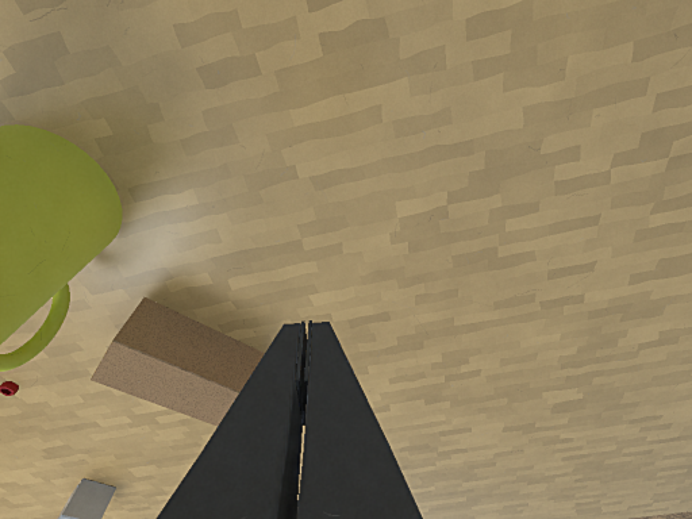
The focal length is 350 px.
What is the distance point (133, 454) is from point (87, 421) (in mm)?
73

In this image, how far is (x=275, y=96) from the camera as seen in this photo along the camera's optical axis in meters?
0.203

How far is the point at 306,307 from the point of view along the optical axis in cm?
29.1

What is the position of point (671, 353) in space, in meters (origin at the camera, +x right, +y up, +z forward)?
(0.308, -0.089, 0.331)

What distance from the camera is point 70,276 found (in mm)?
205

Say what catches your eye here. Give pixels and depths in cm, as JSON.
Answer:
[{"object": "block", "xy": [88, 500], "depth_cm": 42.2}, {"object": "nut", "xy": [8, 388], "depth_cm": 32.9}, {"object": "box", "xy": [177, 362], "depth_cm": 25.9}]

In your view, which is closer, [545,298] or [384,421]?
[545,298]

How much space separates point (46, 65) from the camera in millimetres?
192

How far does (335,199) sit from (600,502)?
599mm

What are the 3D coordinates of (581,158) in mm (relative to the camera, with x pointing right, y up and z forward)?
(153, 65, 227)

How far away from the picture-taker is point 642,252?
268 mm

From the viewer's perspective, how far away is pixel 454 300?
29.0 cm

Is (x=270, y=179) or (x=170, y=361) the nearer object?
(x=270, y=179)

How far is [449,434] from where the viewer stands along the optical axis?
39.9 centimetres

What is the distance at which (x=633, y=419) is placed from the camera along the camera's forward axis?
390 mm

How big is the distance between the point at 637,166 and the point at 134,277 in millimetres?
367

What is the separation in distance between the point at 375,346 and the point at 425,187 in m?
0.155

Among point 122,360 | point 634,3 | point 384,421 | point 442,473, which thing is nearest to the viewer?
point 634,3
